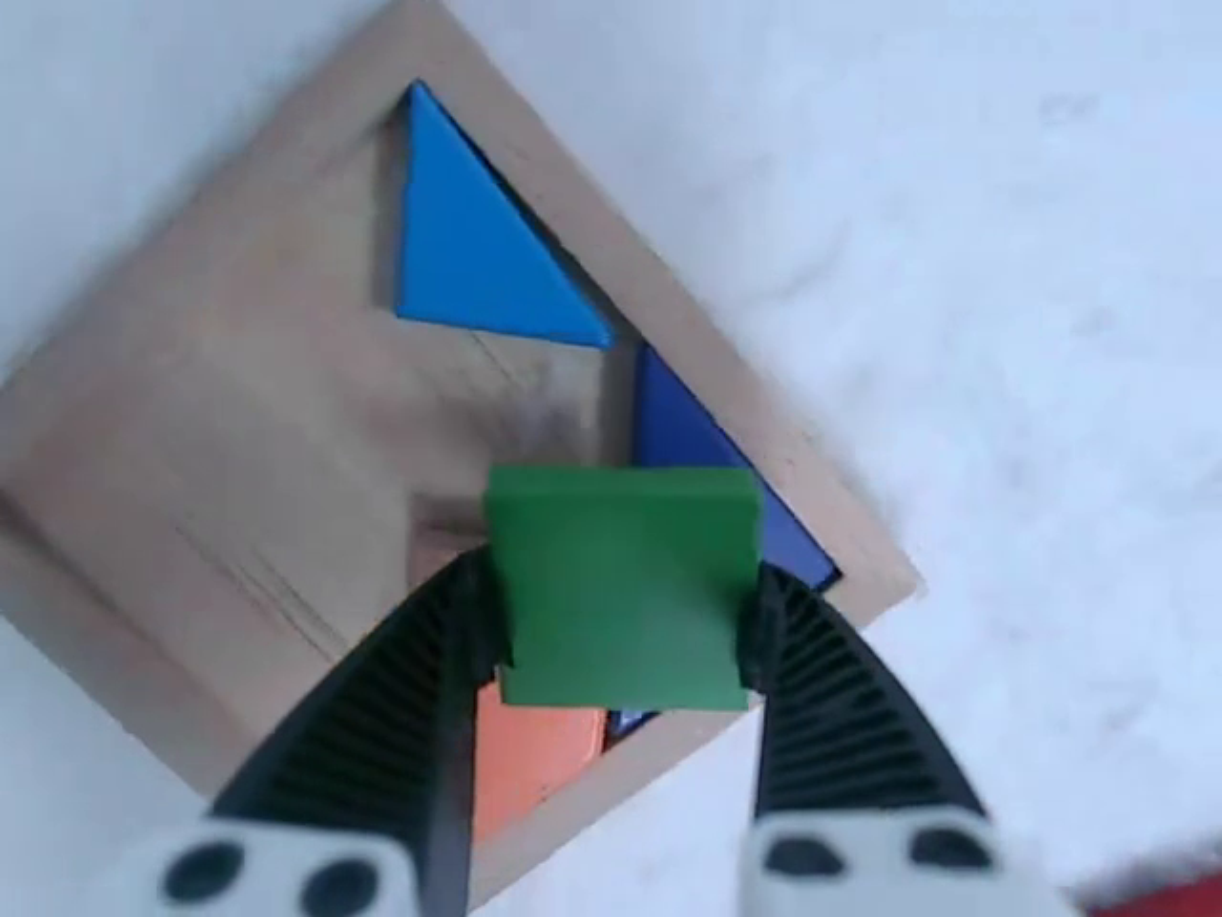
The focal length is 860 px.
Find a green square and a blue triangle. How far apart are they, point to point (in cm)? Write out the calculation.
Green square: at (625, 564), depth ≈ 12.1 cm
Blue triangle: at (478, 268), depth ≈ 12.6 cm
Gap in the image plane ≈ 4.8 cm
Depth gap = 12.6 − 12.1 = 0.5 cm
Straight-line distance = √(gap in the image plane² + depth gap²) = √(4.8² + 0.5²) = 4.8 cm
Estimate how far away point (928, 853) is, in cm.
7.4
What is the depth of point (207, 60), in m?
0.128
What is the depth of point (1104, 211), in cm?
13.6
